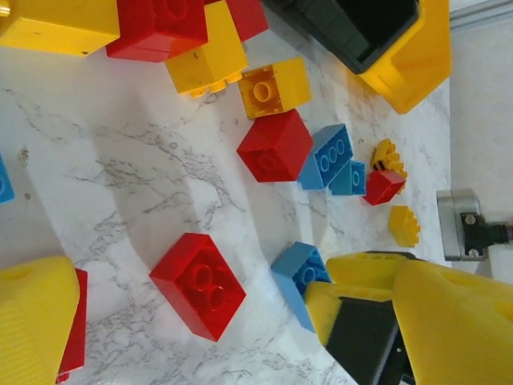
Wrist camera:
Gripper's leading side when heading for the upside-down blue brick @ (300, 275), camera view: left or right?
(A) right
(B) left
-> A
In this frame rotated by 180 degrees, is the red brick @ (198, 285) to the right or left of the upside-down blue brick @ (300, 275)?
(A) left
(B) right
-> B
